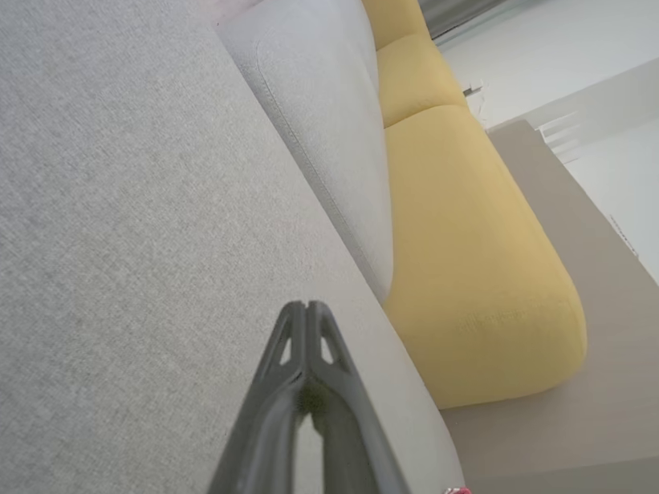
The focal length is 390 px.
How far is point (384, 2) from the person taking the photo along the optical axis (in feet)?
8.443

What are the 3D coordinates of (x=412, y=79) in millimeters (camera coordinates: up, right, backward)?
(784, 385, -1927)

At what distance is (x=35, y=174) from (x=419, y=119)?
62.29 inches

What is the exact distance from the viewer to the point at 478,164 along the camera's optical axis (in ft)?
3.893

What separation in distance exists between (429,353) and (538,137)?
128.6 cm

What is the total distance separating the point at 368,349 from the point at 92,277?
310 mm

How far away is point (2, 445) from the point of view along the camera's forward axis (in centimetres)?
11.7

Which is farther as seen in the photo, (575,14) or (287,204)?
(575,14)

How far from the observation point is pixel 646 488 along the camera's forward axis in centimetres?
81.5

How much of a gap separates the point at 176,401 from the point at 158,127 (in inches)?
6.35

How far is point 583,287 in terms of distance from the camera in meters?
1.081

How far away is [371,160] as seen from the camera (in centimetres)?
89.7

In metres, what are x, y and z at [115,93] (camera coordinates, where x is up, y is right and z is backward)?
(0.085, -0.118, -0.214)

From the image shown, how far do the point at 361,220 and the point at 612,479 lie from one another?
765 mm

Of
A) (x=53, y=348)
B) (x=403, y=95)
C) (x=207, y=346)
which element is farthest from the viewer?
(x=403, y=95)

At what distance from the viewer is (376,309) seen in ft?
1.715

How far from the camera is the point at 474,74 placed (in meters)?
2.478

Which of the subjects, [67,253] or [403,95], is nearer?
[67,253]

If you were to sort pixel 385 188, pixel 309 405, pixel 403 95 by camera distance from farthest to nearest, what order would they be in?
1. pixel 403 95
2. pixel 385 188
3. pixel 309 405

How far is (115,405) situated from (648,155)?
2178mm

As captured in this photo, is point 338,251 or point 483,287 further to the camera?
point 483,287

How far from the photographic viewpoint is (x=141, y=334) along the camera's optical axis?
0.175m

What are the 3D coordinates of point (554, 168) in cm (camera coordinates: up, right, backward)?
(28.9, 82.5, -150.8)
